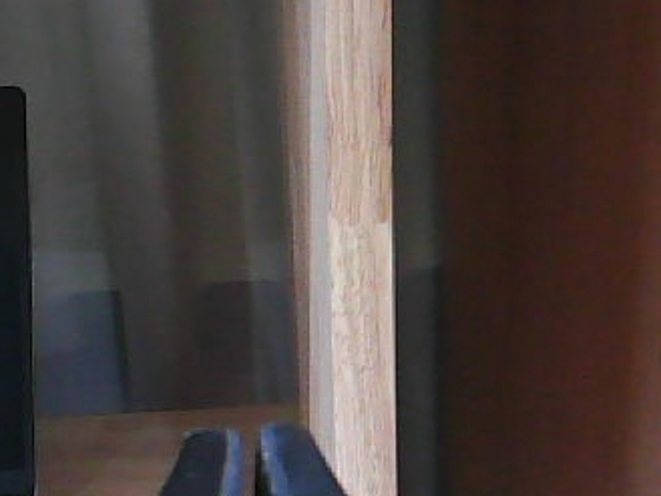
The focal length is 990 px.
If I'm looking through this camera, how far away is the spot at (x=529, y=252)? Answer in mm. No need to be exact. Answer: 616 mm
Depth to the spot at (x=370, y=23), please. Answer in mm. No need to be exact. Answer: 265 mm
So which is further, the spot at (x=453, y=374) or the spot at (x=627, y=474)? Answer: the spot at (x=453, y=374)
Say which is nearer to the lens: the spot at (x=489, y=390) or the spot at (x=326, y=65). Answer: the spot at (x=326, y=65)
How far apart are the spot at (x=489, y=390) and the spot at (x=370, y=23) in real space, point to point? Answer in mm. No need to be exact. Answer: 475 mm
